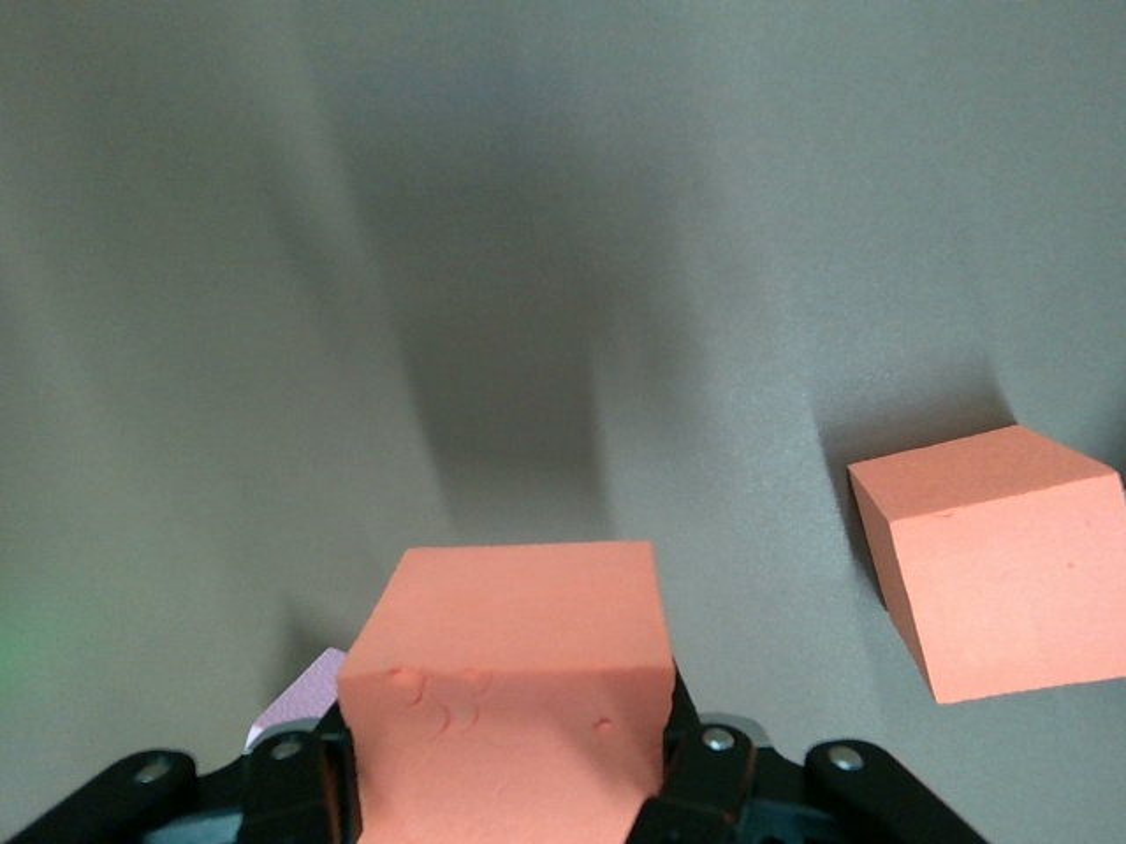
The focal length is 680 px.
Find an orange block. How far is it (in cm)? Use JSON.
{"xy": [994, 528], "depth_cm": 18.9}
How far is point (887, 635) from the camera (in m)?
0.261
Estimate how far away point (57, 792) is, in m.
0.360
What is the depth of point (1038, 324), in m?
0.229
